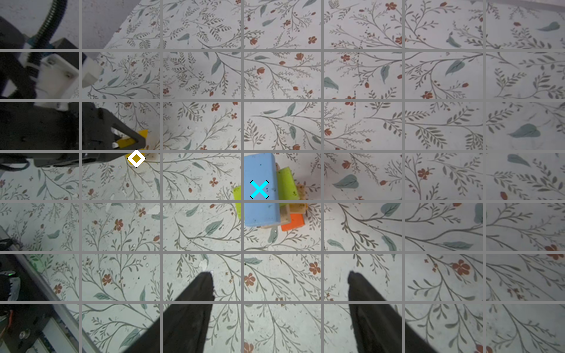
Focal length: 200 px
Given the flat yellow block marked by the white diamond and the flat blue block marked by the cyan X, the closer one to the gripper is the flat blue block.
